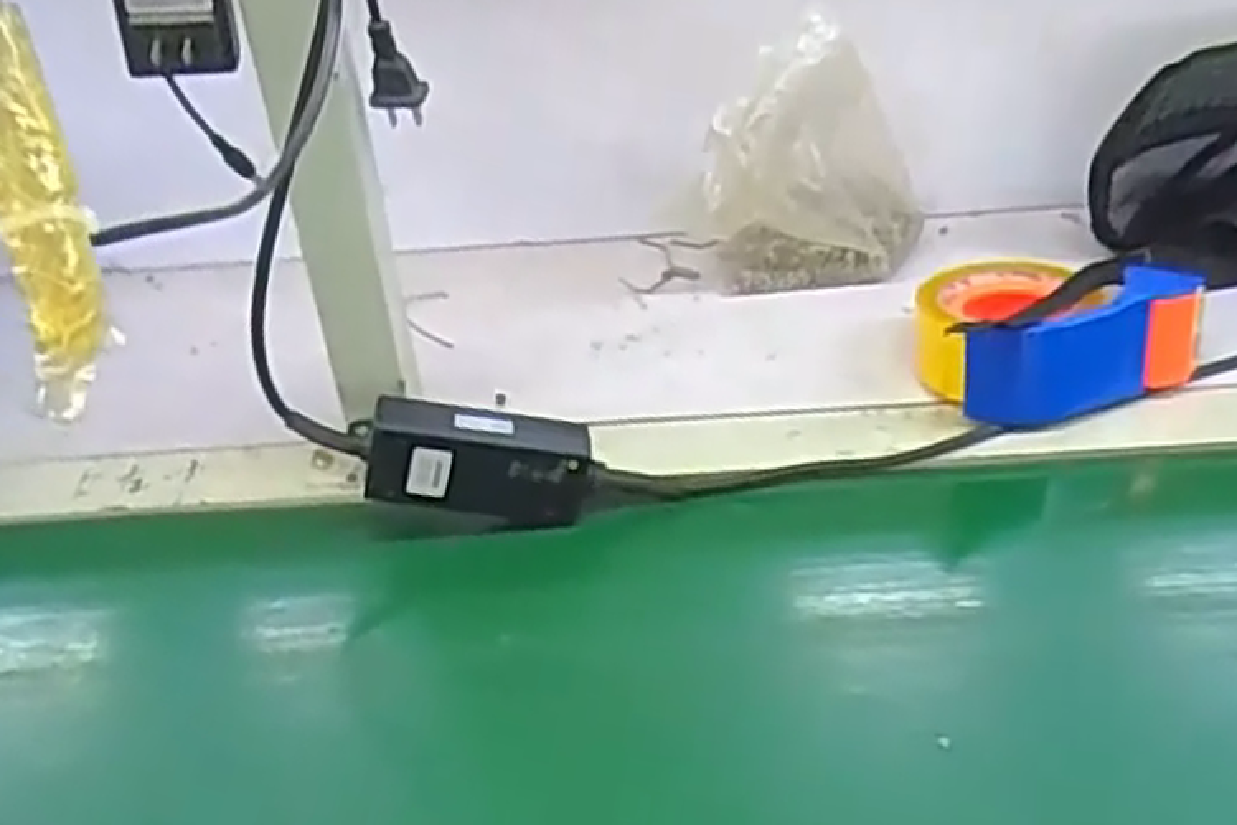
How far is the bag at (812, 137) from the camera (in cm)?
82.9
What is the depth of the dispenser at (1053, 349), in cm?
74.3
